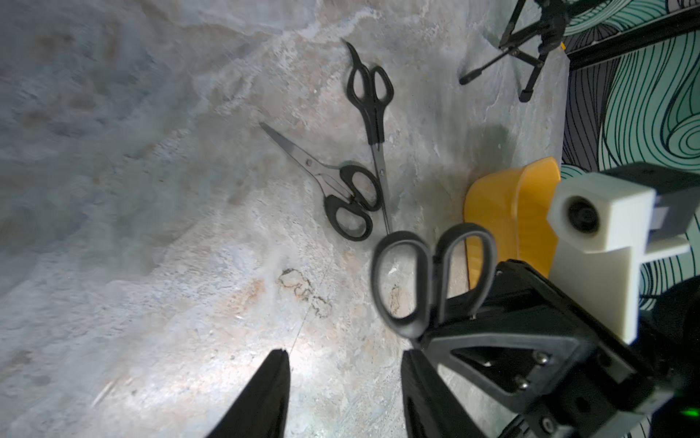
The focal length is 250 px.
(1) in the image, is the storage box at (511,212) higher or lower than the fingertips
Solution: The storage box at (511,212) is higher in the image.
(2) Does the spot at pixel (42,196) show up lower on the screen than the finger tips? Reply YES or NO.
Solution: NO.
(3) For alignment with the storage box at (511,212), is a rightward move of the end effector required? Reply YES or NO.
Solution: YES
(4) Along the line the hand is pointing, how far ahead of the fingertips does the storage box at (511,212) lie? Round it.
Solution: Looks like 0.18 m.
